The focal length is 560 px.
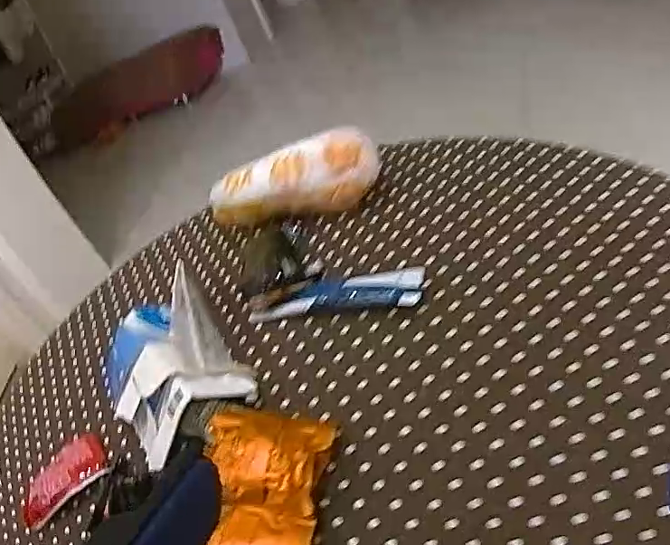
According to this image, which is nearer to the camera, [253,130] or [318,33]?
[253,130]

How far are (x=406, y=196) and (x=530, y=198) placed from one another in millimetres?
78

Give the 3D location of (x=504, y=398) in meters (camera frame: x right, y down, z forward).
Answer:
(0.071, 0.053, 0.225)

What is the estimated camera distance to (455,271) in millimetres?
287

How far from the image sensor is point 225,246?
1.249 ft

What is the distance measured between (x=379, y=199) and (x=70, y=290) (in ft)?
5.58

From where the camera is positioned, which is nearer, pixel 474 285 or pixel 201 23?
pixel 474 285

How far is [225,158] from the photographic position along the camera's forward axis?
7.925 ft

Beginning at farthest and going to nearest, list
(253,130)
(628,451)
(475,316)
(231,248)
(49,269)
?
(253,130)
(49,269)
(231,248)
(475,316)
(628,451)

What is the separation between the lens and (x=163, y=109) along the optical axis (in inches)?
132.20

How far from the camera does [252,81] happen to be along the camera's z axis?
306.5 centimetres

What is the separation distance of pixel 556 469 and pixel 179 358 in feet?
0.63

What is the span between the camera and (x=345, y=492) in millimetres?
225

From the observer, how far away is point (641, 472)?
178 millimetres

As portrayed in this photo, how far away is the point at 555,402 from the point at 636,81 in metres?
1.92

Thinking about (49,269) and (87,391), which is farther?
(49,269)

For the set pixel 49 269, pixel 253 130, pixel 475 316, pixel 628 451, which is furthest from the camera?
pixel 253 130

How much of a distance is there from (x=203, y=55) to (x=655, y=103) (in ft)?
8.17

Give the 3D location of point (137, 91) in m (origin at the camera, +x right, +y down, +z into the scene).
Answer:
(-1.240, -1.097, 3.170)

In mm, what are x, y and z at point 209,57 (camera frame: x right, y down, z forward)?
(-787, -1270, 3123)

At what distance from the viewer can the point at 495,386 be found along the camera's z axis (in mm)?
231

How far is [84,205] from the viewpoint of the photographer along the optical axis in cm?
280.5

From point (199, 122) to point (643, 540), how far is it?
3029mm
